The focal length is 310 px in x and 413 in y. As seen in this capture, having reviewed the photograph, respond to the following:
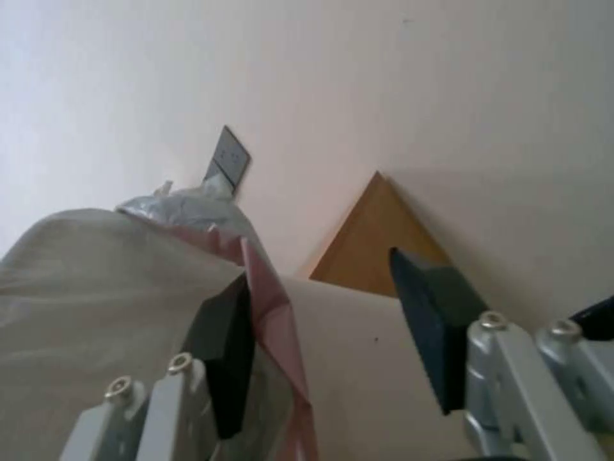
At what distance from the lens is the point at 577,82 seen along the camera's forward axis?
44.7cm

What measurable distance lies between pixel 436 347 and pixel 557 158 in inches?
21.67

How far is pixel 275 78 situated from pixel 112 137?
64.9 cm

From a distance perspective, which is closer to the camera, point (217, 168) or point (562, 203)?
point (562, 203)

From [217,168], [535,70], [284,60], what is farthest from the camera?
[217,168]

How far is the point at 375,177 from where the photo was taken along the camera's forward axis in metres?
0.608

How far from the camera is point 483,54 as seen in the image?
486 mm

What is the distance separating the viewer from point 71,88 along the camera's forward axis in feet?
3.292

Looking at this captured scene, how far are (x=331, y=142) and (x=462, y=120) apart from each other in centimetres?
24.9

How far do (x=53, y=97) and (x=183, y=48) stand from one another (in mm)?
666

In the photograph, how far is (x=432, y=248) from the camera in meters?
0.604

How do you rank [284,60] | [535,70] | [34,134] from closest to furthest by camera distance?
1. [535,70]
2. [284,60]
3. [34,134]

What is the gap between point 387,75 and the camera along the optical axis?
0.561 m

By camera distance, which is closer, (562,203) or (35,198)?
(562,203)

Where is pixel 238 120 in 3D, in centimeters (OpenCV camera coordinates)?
(-16.7, -20.4, 74.8)

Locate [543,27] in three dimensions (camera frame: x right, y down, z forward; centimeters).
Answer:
(33.8, -22.1, 44.3)

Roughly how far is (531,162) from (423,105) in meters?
0.186

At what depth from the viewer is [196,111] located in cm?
80.1

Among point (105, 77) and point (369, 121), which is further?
point (105, 77)

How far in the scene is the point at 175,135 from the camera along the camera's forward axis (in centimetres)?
86.3

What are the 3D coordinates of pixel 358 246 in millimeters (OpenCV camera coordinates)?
(76, 15, 472)

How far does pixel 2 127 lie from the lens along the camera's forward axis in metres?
1.304

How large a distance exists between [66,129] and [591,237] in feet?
4.866
